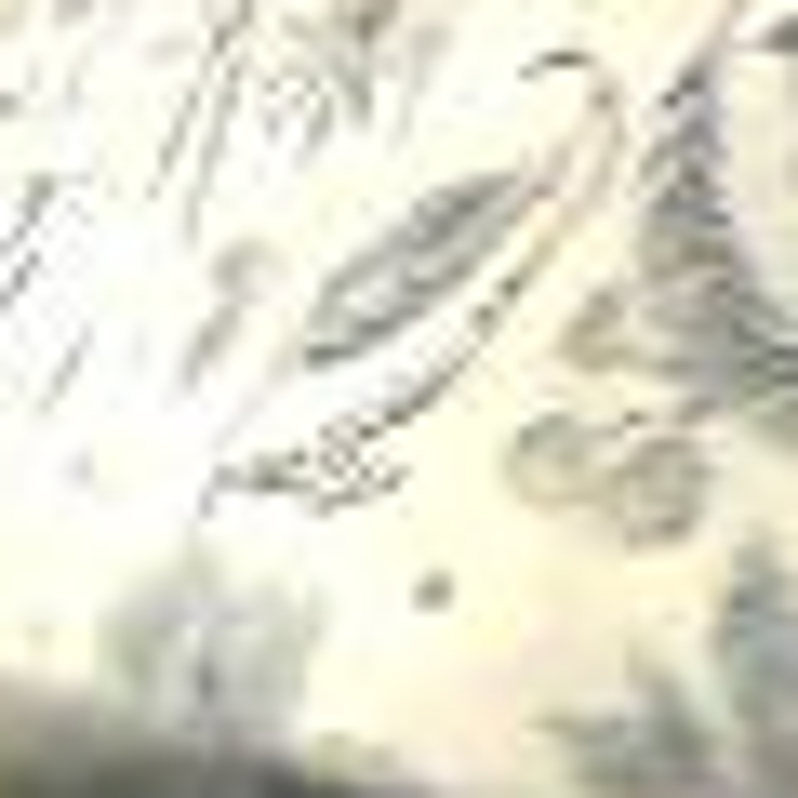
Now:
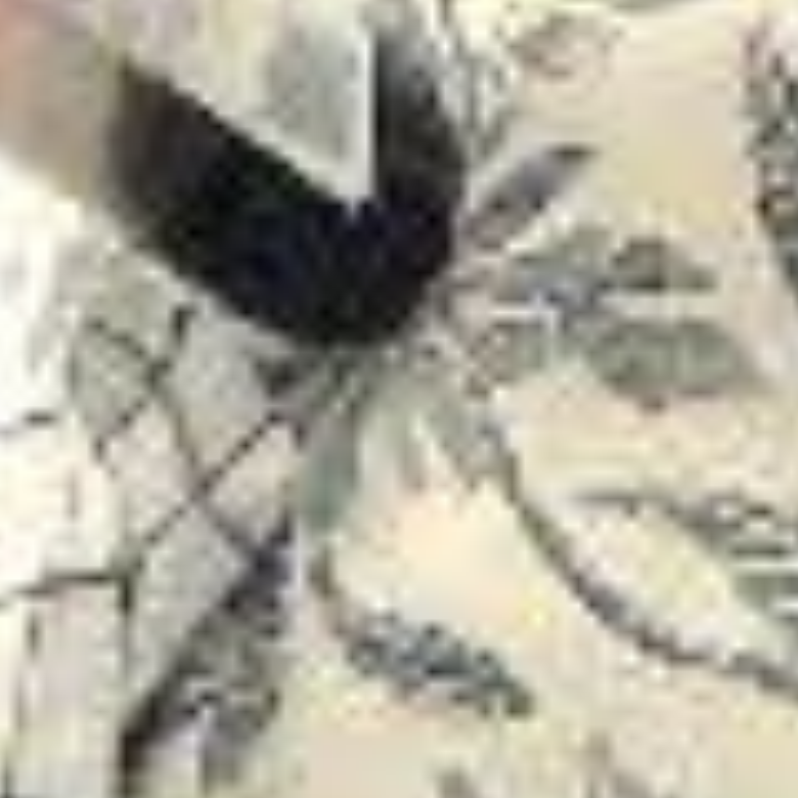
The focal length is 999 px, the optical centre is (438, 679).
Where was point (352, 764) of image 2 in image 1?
out of view
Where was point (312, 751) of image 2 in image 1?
out of view
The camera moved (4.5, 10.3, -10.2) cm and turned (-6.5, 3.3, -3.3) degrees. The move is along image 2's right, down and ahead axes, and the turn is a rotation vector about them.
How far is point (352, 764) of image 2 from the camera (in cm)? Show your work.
In image 1: out of view, so can't triangulate
Estimated depth ≈ 19.5 cm
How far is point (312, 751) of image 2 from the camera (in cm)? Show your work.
In image 1: out of view, so can't triangulate
Estimated depth ≈ 20.3 cm
